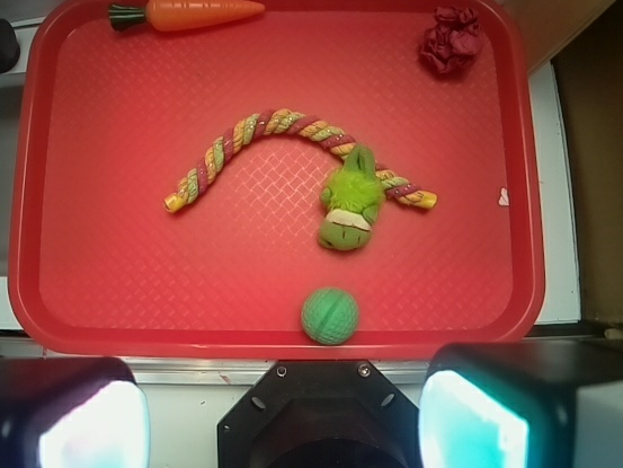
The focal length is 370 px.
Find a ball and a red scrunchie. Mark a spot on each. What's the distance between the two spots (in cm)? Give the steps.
Ball: at (330, 316), depth: about 24.6 cm
Red scrunchie: at (451, 41), depth: about 27.6 cm
Difference in the image plane: about 22.8 cm
Depth difference = 27.6 - 24.6 = 3.0 cm
Straight-line distance = sqrt(difference in the image plane^2 + depth difference^2) = sqrt(22.8^2 + 3.0^2) = 23.0 cm
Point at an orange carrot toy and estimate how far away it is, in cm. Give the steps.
Location: (194, 12)
Edges: (108, 12), (260, 12)
Size in pixels = 260 - 108 = 152 px
Actual size: about 12.6 cm
Distance = focal length * actual size / size in pixels = 370 * 12.6 / 152 = 30.7 cm
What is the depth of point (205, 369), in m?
0.285
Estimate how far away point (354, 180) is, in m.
0.261
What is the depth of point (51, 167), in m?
0.298
